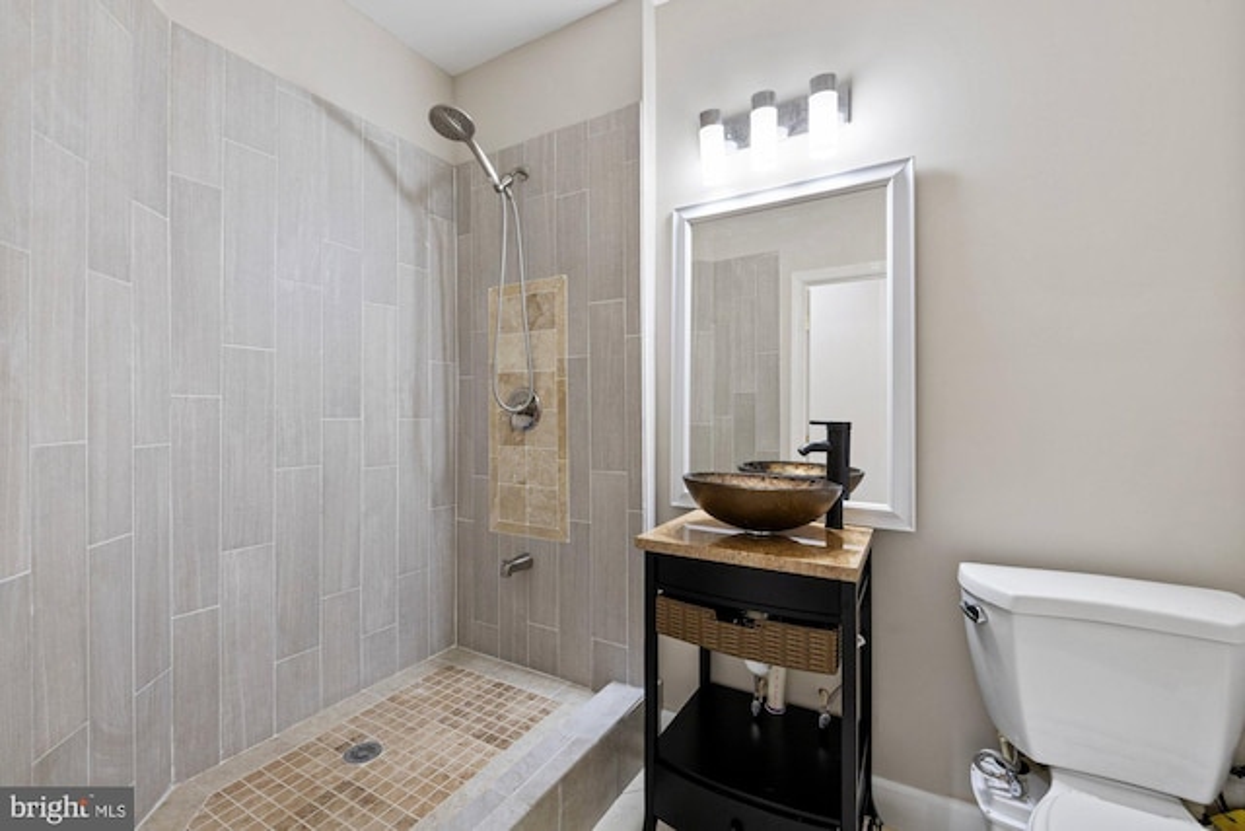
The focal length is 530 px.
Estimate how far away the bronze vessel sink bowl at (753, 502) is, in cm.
131.7
